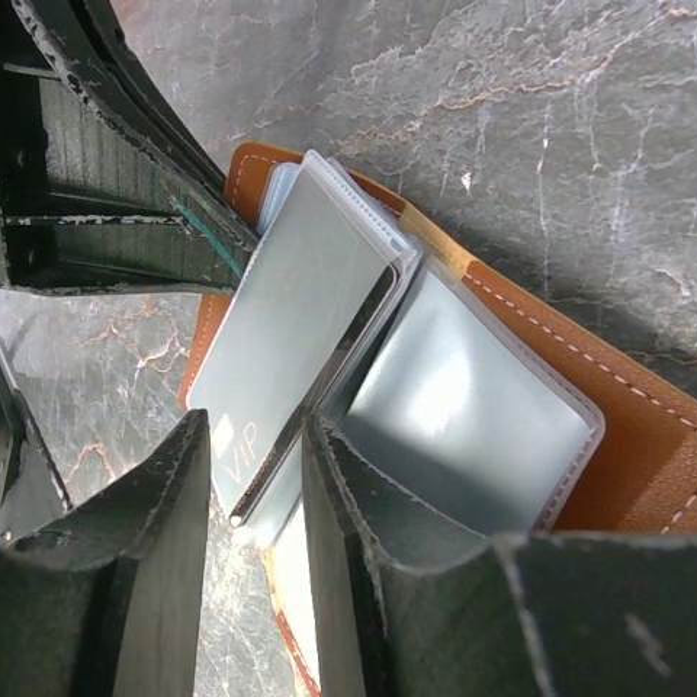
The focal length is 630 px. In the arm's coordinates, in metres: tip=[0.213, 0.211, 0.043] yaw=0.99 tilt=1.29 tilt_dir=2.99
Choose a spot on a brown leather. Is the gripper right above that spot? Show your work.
Brown leather: pixel (673, 468)
Spot straight below the gripper: (368, 426)
Offset right in the image ≈ 0.079 m
Offset up in the image ≈ -0.011 m
Image right, in the arm's axes = (cos(yaw), sin(yaw)) = (cos(0.99), sin(0.99)) = (0.549, 0.836)
Image up, in the arm's axes = (-sin(yaw), cos(yaw)) = (-0.836, 0.549)
Move = offset right × image right + offset up × image up = 0.079 × (0.549, 0.836) + (-0.011) × (-0.836, 0.549) = (0.053, 0.060) m
New position = tip + move = (0.213, 0.211) + (0.053, 0.060) = (0.266, 0.271) m
Distance to move = √(0.053² + 0.060²) = 0.080 m
Lined up (within 0.02 m)? 0.080 ≥ 0.02, so no
